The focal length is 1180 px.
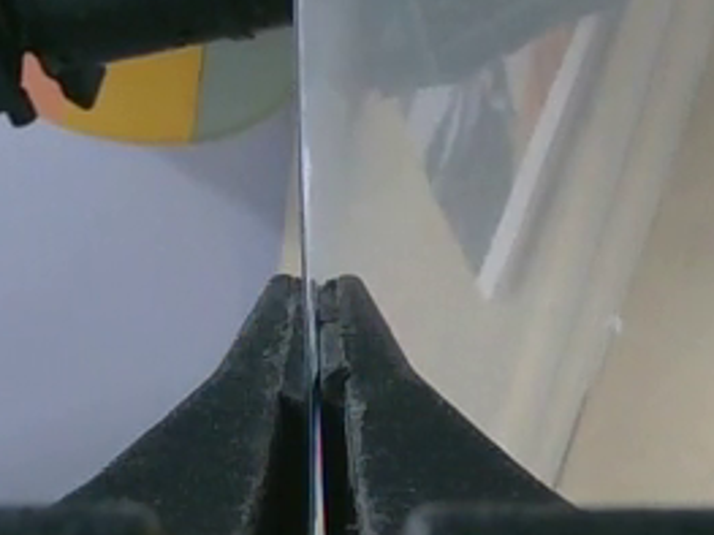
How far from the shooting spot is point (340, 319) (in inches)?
4.87

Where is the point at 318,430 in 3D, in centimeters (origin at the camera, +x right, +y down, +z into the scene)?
(-0.3, 1.3, 9.8)

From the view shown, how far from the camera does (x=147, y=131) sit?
2.336ft

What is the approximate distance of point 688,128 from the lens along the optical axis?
0.39 metres

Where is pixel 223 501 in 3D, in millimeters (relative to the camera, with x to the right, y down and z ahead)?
(-9, 15, 79)

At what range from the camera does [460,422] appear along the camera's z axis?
3.81 inches

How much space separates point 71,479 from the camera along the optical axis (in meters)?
0.92

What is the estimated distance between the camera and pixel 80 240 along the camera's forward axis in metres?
0.87

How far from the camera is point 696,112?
0.38 m

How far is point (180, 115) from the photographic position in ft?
2.34

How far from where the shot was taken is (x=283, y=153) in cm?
89.9
